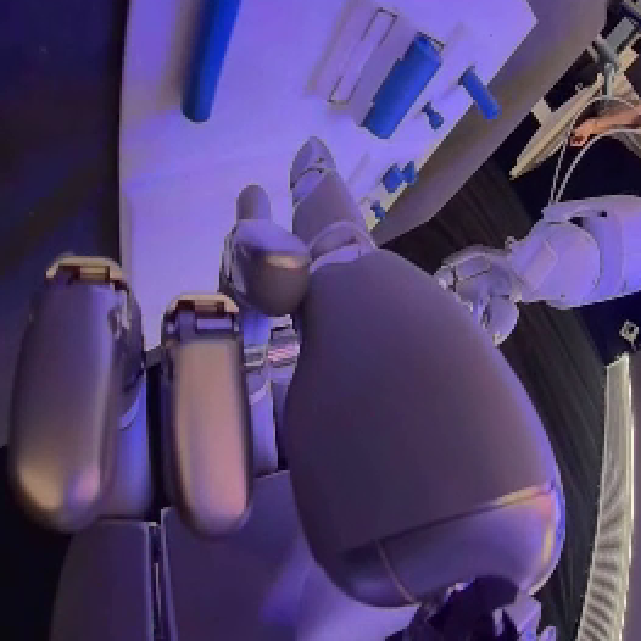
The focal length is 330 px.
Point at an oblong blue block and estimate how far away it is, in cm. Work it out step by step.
Position in the image: (403, 81)
Endpoints: (371, 133), (433, 40)
Size in pixels = sqrt((433 - 371)^2 + (133 - 40)^2) = 112 px
Actual size: about 6.4 cm
Distance = focal length * actual size / size in pixels = 330 * 6.4 / 112 = 18.9 cm
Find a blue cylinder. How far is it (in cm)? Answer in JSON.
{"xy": [210, 45], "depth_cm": 10.4}
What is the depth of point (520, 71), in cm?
38.4
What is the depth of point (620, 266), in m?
0.31
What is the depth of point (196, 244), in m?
0.23
